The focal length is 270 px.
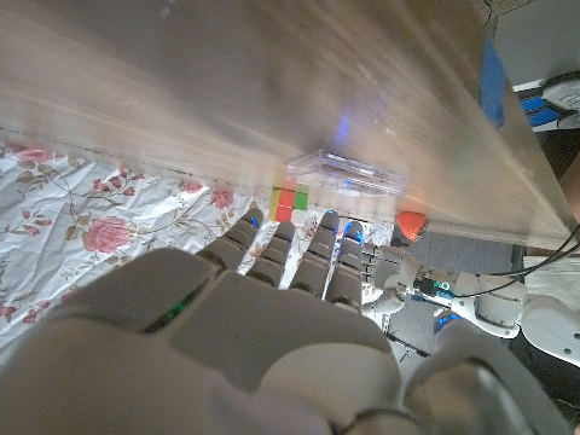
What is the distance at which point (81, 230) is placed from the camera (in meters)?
0.638

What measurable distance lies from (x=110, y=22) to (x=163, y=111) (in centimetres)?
7.5

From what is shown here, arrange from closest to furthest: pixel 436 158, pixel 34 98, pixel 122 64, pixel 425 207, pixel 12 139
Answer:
pixel 122 64, pixel 436 158, pixel 34 98, pixel 425 207, pixel 12 139

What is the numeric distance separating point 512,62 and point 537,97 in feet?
0.540

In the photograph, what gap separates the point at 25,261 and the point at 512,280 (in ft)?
2.966

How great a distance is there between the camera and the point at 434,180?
0.180m

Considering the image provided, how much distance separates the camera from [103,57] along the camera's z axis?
0.105m

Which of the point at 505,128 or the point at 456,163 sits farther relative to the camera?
the point at 456,163

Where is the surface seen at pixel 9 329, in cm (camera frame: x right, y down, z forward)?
(-53.6, 20.2, 58.9)

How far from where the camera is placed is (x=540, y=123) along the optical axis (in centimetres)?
112.2

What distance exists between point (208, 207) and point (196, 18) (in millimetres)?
736

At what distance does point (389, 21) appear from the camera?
0.056 meters

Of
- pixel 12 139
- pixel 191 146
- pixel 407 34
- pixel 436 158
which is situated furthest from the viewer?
pixel 12 139

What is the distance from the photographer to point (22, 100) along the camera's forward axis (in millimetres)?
202

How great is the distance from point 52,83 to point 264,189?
0.363m

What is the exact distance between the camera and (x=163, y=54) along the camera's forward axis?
0.092 metres

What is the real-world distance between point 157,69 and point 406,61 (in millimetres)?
86

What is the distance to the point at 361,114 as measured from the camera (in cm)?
10.1

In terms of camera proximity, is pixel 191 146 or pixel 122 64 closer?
pixel 122 64

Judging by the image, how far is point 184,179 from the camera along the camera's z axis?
0.647 metres

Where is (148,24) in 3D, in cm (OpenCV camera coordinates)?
(-3.7, -4.7, 7.8)

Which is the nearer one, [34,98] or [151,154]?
[34,98]

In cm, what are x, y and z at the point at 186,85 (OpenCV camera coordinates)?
(-3.9, -4.8, 11.3)
